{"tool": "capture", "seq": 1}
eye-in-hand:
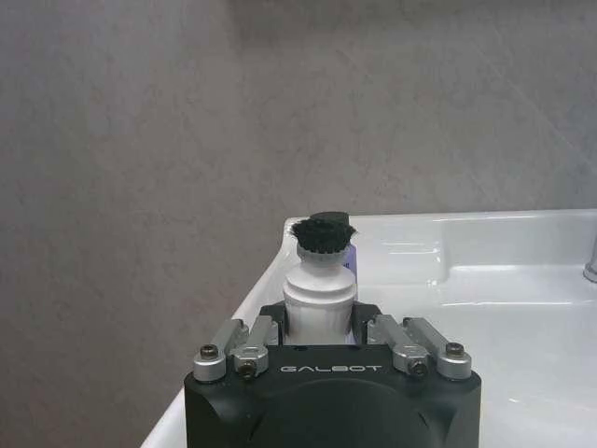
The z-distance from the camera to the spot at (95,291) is 64 cm.
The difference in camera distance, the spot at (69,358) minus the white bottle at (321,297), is 51 cm.
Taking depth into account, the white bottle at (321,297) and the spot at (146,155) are 46 cm apart.
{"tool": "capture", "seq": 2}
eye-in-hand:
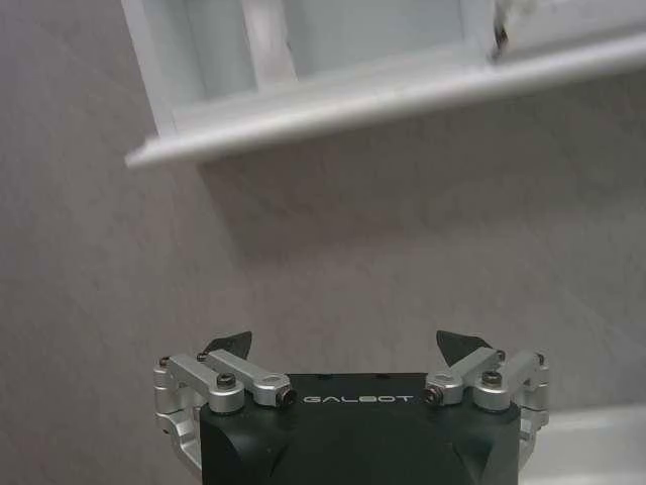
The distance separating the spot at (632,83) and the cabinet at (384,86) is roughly 25 cm.
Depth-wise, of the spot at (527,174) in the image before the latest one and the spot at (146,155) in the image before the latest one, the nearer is the spot at (527,174) in the image before the latest one.
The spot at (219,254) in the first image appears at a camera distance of 57 cm.
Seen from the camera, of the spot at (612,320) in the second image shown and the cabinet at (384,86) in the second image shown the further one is the spot at (612,320) in the second image shown.
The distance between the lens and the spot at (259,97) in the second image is 32 cm.
